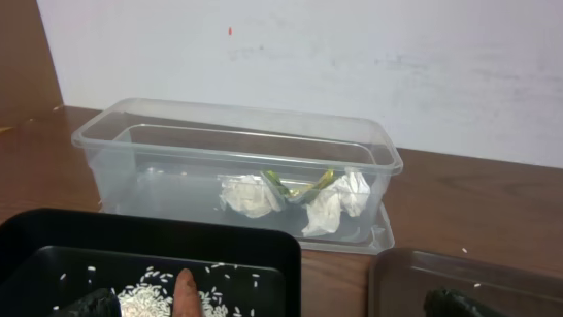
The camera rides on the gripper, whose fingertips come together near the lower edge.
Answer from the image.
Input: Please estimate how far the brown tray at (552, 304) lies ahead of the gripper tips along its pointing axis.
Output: 6.3 inches from the fingertips.
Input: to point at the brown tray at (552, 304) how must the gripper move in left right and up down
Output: I'd say 10.4 inches to the right and 6.5 inches down.
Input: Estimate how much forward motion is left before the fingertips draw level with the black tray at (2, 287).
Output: Roughly 5.8 inches ahead of the tips.
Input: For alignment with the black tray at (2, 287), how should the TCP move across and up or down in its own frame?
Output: Aligning the claw with the black tray at (2, 287) in the end effector's frame takes 9.2 inches to the left and 5.2 inches down.
